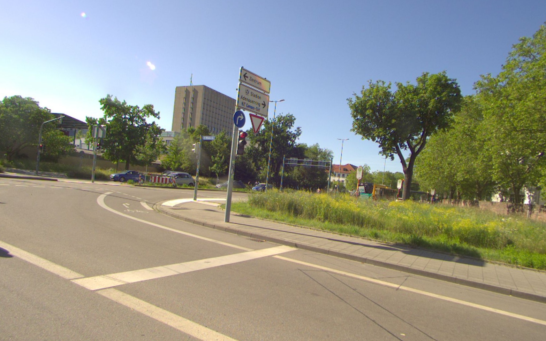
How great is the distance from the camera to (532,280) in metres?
8.16

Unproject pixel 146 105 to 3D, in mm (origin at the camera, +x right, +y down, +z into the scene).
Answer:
(-20236, -9943, 55252)

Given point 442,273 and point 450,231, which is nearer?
point 442,273

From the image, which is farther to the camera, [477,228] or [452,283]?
[477,228]

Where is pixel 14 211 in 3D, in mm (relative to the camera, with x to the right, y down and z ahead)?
(-7218, 1116, 9406)

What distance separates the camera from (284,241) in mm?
9783

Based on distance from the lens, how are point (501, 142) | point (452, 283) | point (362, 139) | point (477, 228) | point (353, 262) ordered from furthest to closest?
point (501, 142) → point (362, 139) → point (477, 228) → point (353, 262) → point (452, 283)

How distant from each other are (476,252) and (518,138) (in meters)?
33.0

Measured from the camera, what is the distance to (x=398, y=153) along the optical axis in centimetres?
2695

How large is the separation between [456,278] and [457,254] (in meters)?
2.90

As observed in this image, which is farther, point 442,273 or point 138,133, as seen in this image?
point 138,133

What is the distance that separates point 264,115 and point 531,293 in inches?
366

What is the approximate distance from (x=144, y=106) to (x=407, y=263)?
175 feet

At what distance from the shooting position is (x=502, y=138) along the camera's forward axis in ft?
112

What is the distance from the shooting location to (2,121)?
36.3m

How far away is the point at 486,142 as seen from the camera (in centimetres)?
3370

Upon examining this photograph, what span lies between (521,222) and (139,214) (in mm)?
15059

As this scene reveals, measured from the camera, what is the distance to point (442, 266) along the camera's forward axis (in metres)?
8.61

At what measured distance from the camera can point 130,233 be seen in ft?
28.1

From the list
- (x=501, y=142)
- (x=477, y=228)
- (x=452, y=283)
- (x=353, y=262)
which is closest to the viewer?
(x=452, y=283)

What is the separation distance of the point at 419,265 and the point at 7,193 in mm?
14899

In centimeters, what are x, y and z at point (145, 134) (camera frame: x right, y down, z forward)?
(-1959, -524, 5278)

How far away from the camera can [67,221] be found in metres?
9.00
